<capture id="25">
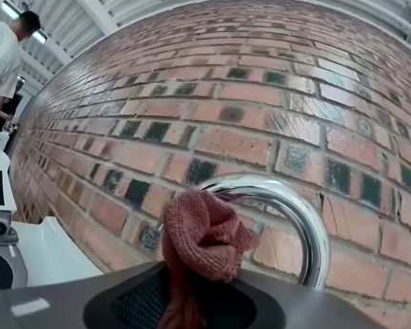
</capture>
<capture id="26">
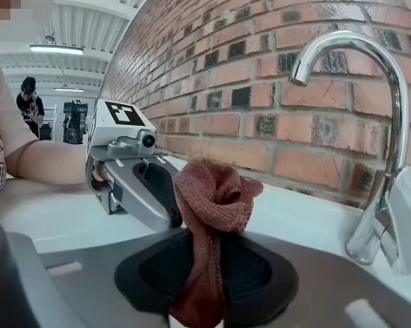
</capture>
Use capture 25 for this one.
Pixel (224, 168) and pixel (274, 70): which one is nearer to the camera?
The closer one is pixel (224, 168).
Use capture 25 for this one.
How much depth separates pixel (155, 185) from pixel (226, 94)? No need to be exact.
Roughly 5 centimeters.
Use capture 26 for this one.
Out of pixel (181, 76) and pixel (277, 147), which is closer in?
Pixel (277, 147) is in front.
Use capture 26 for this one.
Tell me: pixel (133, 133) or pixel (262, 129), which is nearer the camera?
Pretty sure it's pixel (133, 133).
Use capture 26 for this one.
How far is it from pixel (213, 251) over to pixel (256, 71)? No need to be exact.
Around 31 centimeters, point to point.
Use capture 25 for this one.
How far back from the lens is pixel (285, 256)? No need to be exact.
15 centimeters from the camera.
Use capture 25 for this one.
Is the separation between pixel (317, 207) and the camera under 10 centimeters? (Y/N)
N.
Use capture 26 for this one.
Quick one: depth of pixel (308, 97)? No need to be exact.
Looks like 17 centimeters.
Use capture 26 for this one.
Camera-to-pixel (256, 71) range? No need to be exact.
Approximately 22 centimeters.
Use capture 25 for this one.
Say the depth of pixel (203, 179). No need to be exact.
Close to 21 centimeters.
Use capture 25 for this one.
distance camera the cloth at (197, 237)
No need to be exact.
I'd estimate 7 centimeters.
